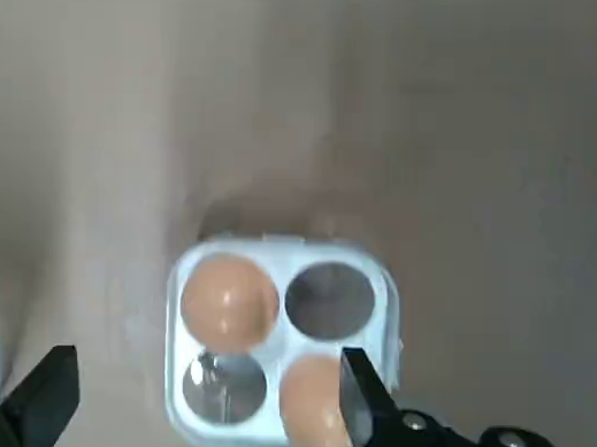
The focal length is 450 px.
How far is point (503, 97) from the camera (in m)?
0.211
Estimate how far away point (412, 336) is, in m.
0.231
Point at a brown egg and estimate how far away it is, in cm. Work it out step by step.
Position in the image: (229, 297)
Opposite edges: (188, 279), (269, 330)
Span in the image = √((269 − 188)² + (330 − 279)²) = 96 px
Physical span ≈ 4.1 cm
Depth = focal length × physical span ÷ span in the image = 450 × 4.1 ÷ 96 = 19.2 cm
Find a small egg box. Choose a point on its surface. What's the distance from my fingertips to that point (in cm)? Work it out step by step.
Where the fingertips would meet: at (211, 355), depth ≈ 15.6 cm
Small egg box: at (339, 301), depth ≈ 21.7 cm
Ahead = object depth − fingertip depth = 21.7 − 15.6 = 6.1 cm
Right of the fingertips ≈ 5.9 cm
Down from the fingertips ≈ -0.7 cm
Straight-line distance = √(ahead² + right² + down²) = √(6.1² + 5.9² + (-0.7)²) = 8.5 cm
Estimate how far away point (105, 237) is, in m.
0.239
